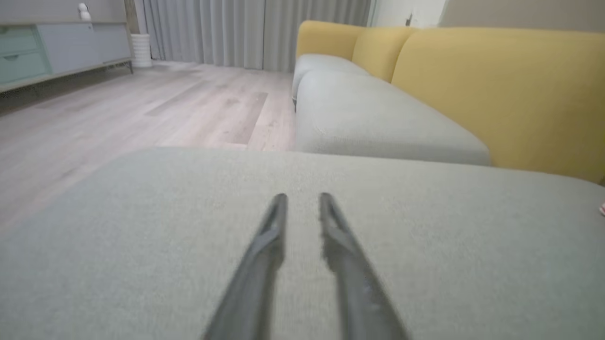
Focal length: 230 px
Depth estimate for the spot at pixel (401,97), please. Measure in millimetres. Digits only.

974

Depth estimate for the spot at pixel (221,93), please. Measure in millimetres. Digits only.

2090

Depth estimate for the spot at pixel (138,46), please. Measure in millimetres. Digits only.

2511

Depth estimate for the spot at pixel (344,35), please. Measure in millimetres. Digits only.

2455

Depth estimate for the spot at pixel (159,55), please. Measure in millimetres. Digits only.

3296

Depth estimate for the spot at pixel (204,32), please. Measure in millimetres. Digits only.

3164

